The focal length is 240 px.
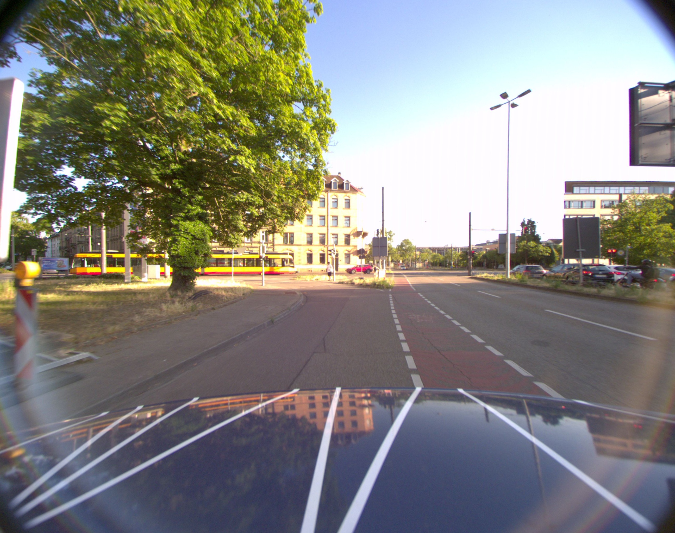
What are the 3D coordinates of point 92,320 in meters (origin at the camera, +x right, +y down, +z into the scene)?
(-6.02, 1.25, 5.79)

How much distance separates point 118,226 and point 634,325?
20.2 m

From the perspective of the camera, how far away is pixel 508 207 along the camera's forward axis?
61.5ft

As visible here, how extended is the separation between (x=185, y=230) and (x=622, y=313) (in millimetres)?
14697

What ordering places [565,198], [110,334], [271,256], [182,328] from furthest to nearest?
[565,198], [271,256], [182,328], [110,334]

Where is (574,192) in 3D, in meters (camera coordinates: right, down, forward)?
(59.43, -19.42, 59.90)

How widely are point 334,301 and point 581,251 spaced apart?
473 inches

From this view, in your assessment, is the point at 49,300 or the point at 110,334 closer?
the point at 110,334

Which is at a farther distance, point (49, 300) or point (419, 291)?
point (419, 291)

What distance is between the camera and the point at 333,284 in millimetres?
20291

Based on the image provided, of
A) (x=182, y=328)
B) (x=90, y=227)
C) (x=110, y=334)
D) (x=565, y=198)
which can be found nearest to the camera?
(x=110, y=334)

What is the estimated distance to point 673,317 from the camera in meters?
6.70

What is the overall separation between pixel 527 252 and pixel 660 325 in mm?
76806

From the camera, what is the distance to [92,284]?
15350 mm

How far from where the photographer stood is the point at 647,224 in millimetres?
25197

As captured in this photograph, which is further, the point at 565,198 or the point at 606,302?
the point at 565,198

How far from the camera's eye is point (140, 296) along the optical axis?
9.62 m

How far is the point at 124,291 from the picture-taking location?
11601 mm

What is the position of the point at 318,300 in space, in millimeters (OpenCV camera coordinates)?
(-973, 1546, 11479)

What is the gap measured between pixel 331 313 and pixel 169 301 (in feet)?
18.0

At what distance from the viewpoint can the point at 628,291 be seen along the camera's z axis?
966cm

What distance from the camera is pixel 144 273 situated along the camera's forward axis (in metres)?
18.0

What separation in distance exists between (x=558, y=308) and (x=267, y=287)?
16.3 meters
